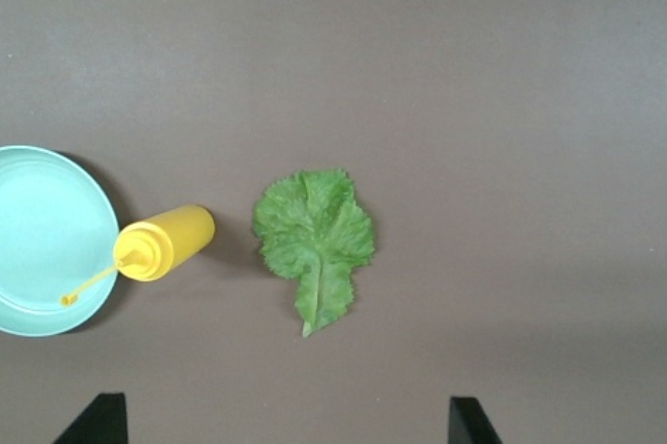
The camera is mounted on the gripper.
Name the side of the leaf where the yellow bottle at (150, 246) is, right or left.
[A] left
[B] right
[A]
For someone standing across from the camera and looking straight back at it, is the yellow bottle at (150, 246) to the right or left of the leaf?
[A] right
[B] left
[A]
